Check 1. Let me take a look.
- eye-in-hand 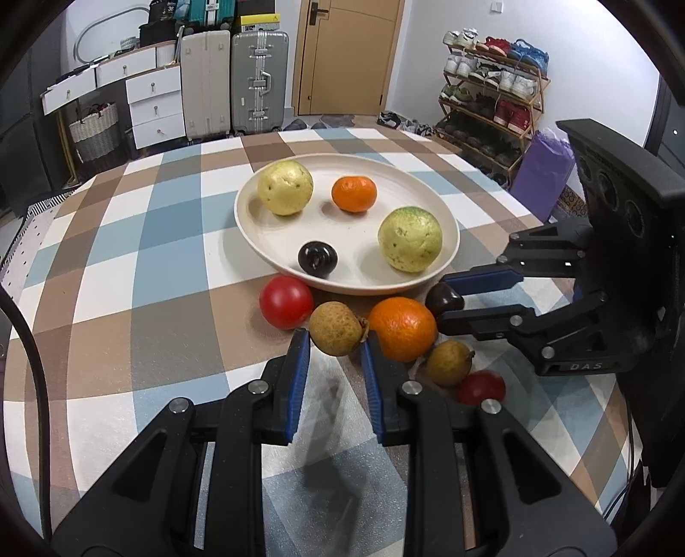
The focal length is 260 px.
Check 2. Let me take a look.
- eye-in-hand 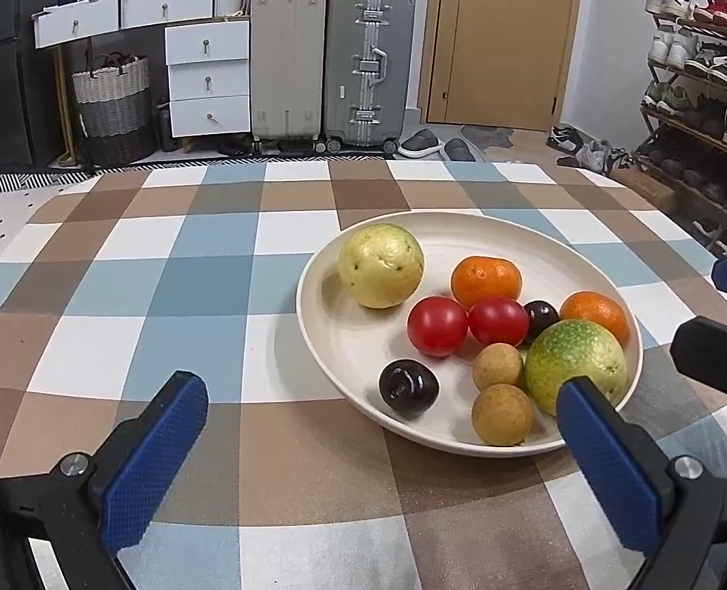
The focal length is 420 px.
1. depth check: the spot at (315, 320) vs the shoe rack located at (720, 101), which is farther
shoe rack located at (720, 101)
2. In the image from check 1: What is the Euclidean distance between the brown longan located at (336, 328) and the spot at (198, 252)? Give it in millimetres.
175
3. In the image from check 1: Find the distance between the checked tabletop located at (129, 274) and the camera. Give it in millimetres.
197
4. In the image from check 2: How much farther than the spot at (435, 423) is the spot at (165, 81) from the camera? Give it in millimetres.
1600
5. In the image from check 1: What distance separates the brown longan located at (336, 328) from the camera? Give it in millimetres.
121
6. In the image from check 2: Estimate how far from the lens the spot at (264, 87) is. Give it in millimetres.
1723
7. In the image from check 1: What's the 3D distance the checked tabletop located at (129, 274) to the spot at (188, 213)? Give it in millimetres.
103
